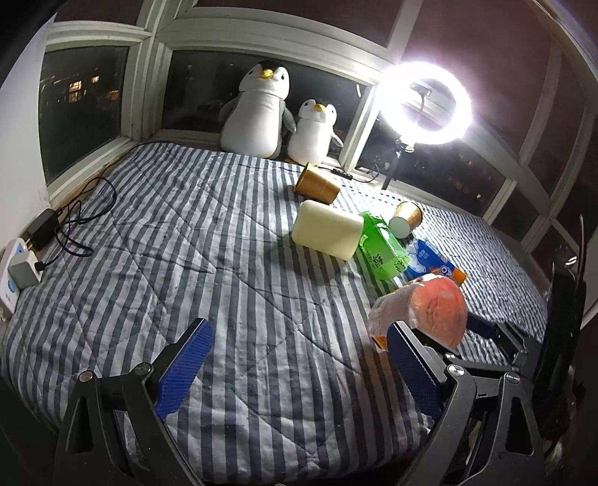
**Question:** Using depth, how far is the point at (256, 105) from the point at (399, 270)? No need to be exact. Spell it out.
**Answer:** Fifty-two centimetres

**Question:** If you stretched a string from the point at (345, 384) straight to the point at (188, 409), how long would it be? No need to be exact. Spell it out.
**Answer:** Sixteen centimetres

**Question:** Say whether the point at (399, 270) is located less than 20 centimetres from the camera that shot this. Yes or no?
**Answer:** No

